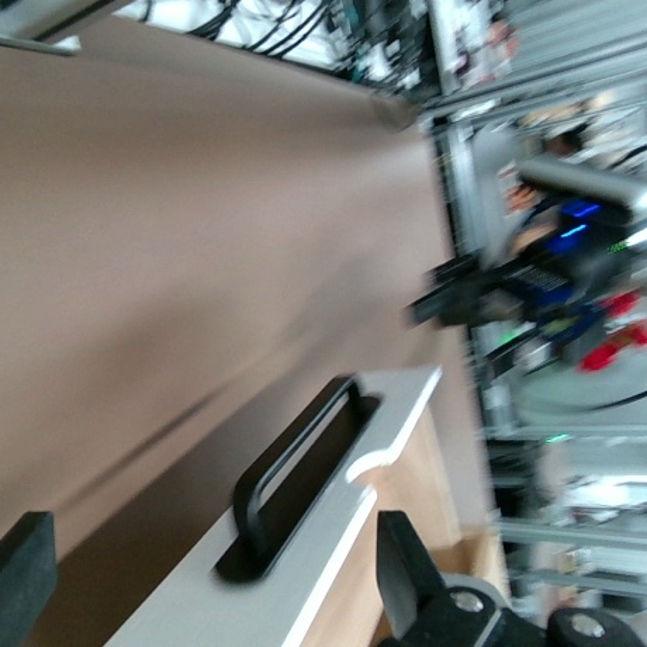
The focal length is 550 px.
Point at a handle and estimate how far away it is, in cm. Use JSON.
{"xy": [267, 526], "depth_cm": 25.1}
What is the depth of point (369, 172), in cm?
94.0
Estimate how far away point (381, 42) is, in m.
1.018
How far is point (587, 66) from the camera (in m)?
1.213
